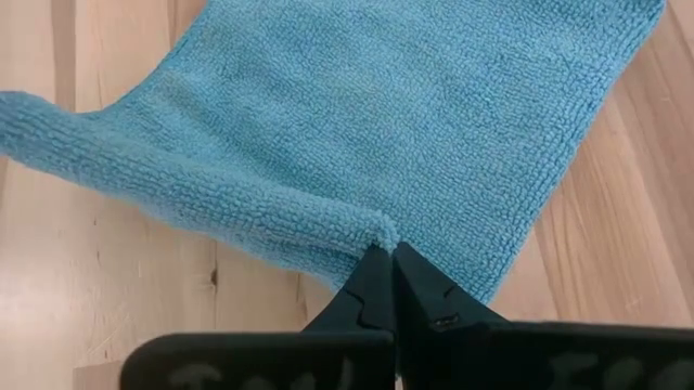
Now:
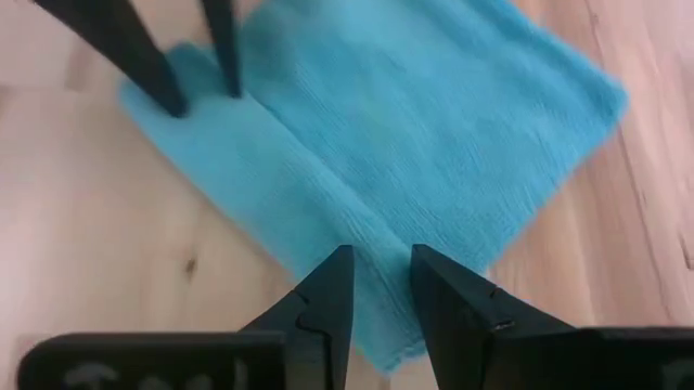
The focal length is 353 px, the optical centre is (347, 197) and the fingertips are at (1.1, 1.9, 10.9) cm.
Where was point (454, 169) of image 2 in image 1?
[471, 122]
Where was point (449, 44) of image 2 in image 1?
out of view
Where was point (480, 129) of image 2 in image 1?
[490, 67]
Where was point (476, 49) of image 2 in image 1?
out of view
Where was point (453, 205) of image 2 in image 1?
[478, 165]
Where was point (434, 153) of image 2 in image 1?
[442, 109]
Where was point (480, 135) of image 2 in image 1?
[492, 75]
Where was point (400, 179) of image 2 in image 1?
[411, 149]
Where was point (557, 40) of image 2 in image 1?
out of view
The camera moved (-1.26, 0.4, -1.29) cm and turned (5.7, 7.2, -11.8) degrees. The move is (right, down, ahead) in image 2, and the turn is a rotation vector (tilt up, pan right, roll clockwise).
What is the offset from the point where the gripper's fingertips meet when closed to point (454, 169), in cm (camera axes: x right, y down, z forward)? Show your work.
Same point in image 1: (471, 122)
Lens distortion: small
With the camera's turn undone = (471, 122) rotated by (-5.7, -7.2, 11.8) degrees = (431, 181)
Parallax in x = 431 − 454 = -23 px
Pixels from centre = 431 − 347 = 84 px
Depth = (focal length × move right − pixels from centre × move ahead) ÷ parallax = (353 × (-1.26) − 84 × (-1.29)) ÷ (-23) = (-444.78 − (-108.36)) ÷ (-23) = -336.42 ÷ (-23) = 14.6 cm
Right of the camera = (x − centre x) × depth ÷ focal length = (454 − 347) × 14.6 ÷ 353 = 4.4 cm
Down from the camera = (y − centre y) × depth ÷ focal length = (169 − 197) × 14.6 ÷ 353 = -1.2 cm
Offset = (right, down, depth) − fingertips = (4.4, -1.2, 14.6) − (1.1, 1.9, 10.9) = (3.3, -3.1, 3.7) cm
Would the fingertips close on that exact spot? no
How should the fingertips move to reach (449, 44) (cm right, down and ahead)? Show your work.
Same point in image 1: out of view, so can't triangulate
Depth ≈ 16.5 cm
Right of the camera = (x − centre x) × depth ÷ focal length = (449 − 347) × 16.5 ÷ 353 = 4.8 cm
Down from the camera = (y − centre y) × depth ÷ focal length = (44 − 197) × 16.5 ÷ 353 = -7.2 cm
Offset = (right, down, depth) − fingertips = (4.8, -7.2, 16.5) − (1.1, 1.9, 10.9) = (3.7, -9.1, 5.6) cm
Would the fingertips close on that exact spot? no
